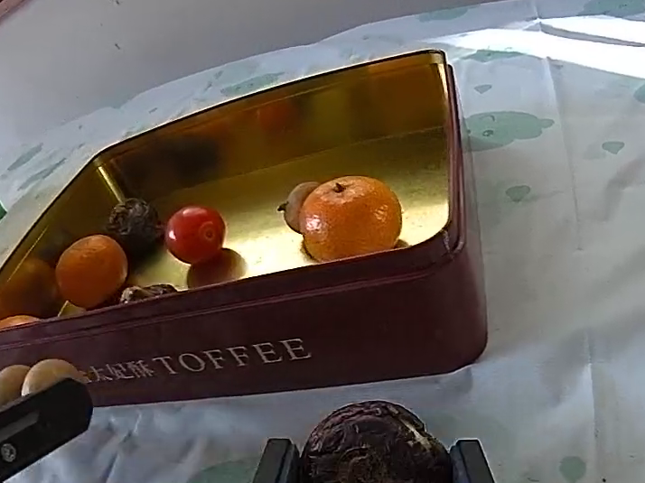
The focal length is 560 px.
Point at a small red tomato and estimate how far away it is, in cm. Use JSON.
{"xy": [192, 232], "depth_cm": 26.0}
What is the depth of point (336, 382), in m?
0.19
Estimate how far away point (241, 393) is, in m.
0.20
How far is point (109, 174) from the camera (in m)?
0.33
